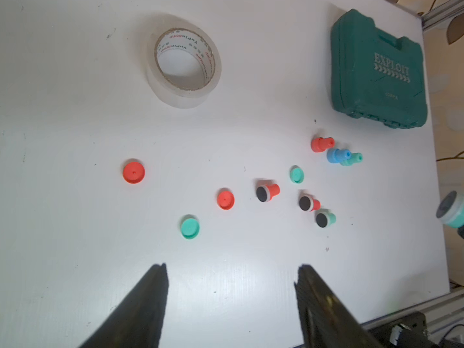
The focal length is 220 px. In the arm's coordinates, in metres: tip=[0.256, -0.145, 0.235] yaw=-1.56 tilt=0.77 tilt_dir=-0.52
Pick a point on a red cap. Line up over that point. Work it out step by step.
Red cap: at (320, 143)
Going straight down, the gripper lands at: (161, 221)
Error right in the image ≈ 0.269 m
Error up in the image ≈ 0.117 m
Image right, in the arm's axes = (cos(yaw), sin(yaw)) = (cos(-1.56), sin(-1.56)) = (0.011, -1.000)
Image up, in the arm's axes = (-sin(yaw), cos(yaw)) = (1.000, 0.011)
Move = error right × image right + error up × image up = 0.269 × (0.011, -1.000) + 0.117 × (1.000, 0.011) = (0.120, -0.268) m
Goal = tip + move = (0.256, -0.145) + (0.120, -0.268) = (0.376, -0.413) m
Distance to move = √(0.120² + (-0.268)²) = 0.294 m
Lined up before moving (within 0.02 m)? 0.294 ≥ 0.02, so no
